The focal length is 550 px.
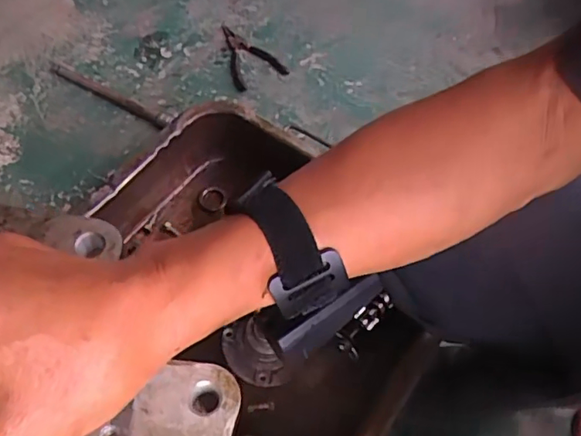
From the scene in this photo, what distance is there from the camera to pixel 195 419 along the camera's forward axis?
24.0 centimetres

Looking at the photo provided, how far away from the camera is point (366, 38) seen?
0.992 meters

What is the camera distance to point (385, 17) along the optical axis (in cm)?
102.3

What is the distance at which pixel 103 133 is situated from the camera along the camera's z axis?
846 millimetres

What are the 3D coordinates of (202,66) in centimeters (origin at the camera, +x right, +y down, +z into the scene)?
(-14.9, -25.5, 92.3)

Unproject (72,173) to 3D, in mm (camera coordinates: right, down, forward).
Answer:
(-327, -66, 815)

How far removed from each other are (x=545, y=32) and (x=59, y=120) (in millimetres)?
902

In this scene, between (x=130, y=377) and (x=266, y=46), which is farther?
(x=266, y=46)

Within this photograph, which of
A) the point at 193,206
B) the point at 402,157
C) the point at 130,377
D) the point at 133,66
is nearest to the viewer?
the point at 130,377

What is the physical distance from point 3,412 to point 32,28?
90.2 cm

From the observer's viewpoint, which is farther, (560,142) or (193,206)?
(193,206)

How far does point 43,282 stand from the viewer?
0.679 ft

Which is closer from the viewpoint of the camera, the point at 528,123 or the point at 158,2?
the point at 528,123

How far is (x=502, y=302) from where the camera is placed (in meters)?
0.361

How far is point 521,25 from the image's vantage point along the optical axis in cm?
103.4

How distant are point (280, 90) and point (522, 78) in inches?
26.26

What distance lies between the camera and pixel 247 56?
0.940m

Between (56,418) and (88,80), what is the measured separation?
0.797 metres

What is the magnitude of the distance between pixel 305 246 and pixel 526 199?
133mm

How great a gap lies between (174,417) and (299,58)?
0.808 metres

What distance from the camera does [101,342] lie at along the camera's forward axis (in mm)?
203

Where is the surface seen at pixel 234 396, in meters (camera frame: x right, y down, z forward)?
(-0.025, 0.080, 0.247)

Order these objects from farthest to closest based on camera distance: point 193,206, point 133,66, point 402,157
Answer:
point 133,66, point 193,206, point 402,157
